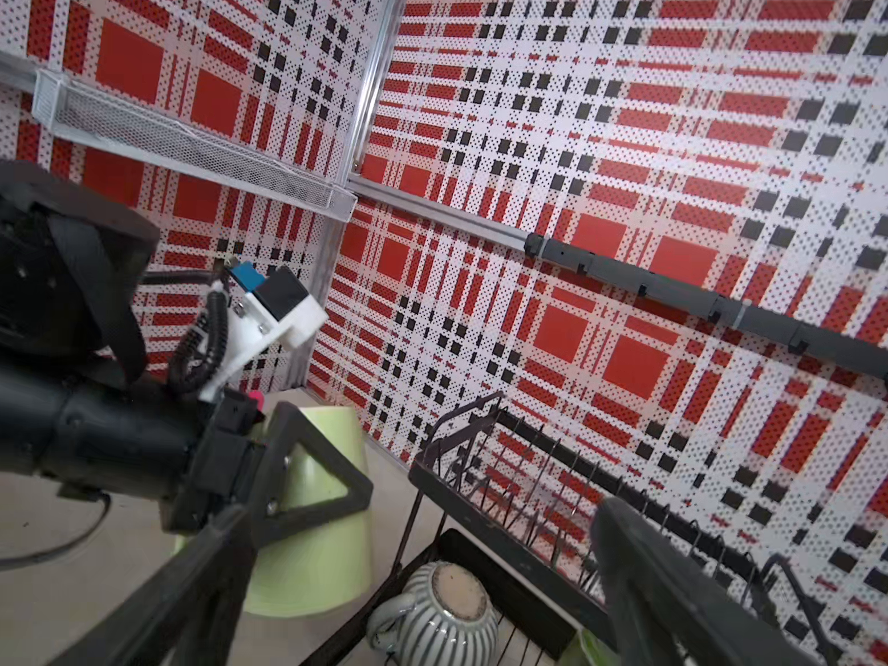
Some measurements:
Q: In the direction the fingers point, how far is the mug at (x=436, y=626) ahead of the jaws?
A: 0.138 meters
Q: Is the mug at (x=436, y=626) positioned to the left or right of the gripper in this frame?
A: right
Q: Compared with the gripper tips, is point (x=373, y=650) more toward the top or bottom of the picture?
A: bottom
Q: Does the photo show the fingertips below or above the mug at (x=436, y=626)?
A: above
